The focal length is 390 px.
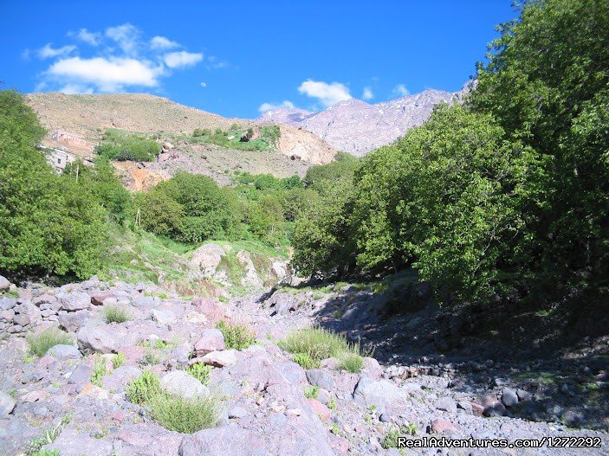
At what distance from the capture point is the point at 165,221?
49625 mm

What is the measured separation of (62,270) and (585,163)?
21554 mm

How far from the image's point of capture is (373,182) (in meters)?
24.6

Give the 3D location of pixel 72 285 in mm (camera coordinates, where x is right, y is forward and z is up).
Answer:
(-10461, 17688, -2576)

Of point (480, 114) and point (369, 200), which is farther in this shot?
point (369, 200)

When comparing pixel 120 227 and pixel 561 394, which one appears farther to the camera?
pixel 120 227

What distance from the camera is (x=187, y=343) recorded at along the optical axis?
9258 millimetres

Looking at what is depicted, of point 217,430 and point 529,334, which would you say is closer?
point 217,430

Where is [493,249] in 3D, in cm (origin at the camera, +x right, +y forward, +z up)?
(501, 1041, -57)

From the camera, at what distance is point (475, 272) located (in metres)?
11.0

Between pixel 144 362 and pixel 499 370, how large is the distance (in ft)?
27.4

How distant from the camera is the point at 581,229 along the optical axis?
31.0 ft

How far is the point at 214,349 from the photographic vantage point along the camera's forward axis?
339 inches

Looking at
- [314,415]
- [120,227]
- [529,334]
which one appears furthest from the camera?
[120,227]

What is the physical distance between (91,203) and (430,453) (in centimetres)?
2332

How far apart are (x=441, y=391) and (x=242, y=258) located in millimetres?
38264

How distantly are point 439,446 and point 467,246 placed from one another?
5.31 meters

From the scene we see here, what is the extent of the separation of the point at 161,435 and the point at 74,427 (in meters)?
1.19

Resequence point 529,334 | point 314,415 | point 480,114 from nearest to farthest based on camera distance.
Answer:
point 314,415
point 529,334
point 480,114

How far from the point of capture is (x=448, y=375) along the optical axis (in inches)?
394

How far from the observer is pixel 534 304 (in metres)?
11.6

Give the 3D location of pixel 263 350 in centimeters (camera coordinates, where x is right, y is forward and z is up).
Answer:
(-102, 979, -305)

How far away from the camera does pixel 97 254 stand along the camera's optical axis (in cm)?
2225
